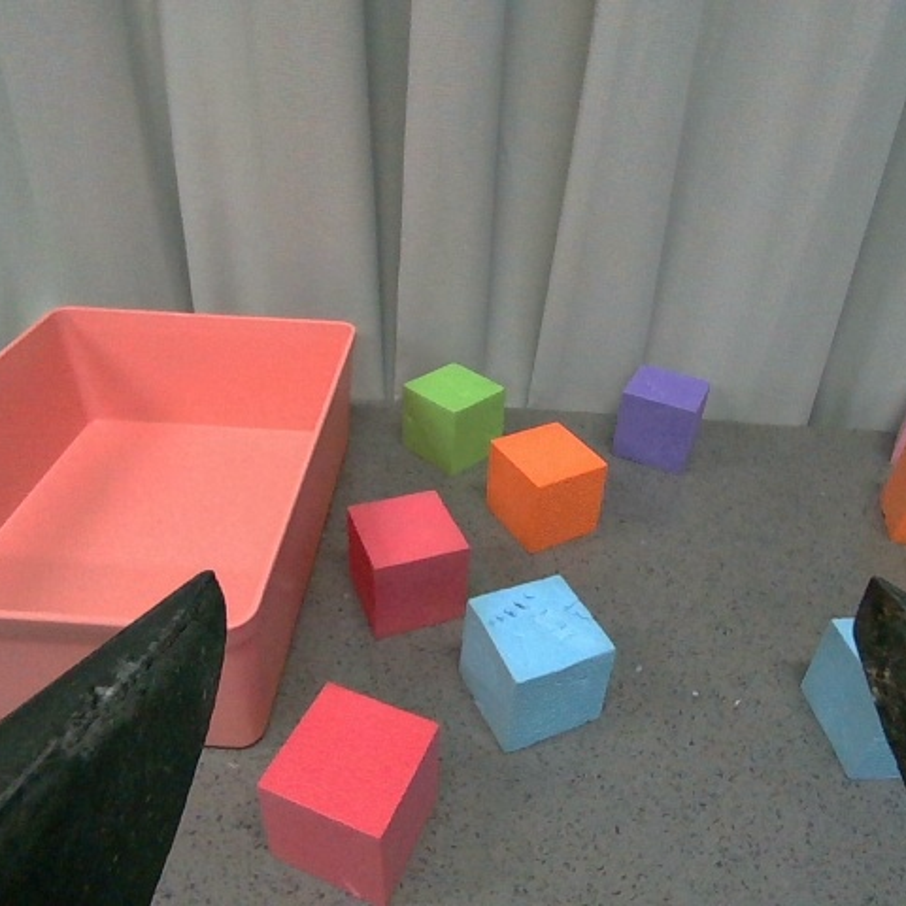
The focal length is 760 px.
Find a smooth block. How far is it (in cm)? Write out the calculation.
Pixel: (346, 791)
Edge pixels: (309, 872), (388, 705)
Size in pixels = sqrt((388 - 309)^2 + (872 - 705)^2) = 185 px
Real size: about 8.0 cm
Depth = focal length * real size / size in pixels = 760 * 8.0 / 185 = 32.9 cm
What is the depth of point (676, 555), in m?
0.545
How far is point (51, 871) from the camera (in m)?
0.065
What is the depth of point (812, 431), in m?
0.709
